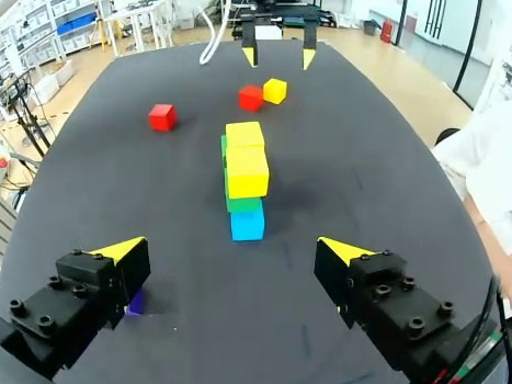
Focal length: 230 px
**Question:** Which half of the photo would a careless crop have to discard to lose the red cube at <163, 115>, right or left?
**Answer:** left

**Question:** If a flash went off at the camera, which object would its light reach first, the yellow cube at <247, 162> or the red cube at <163, 115>?
**Answer:** the yellow cube

**Question:** After rotating the image 180 degrees, does the yellow cube at <247, 162> appear to the left of the red cube at <163, 115>?
**Answer:** yes

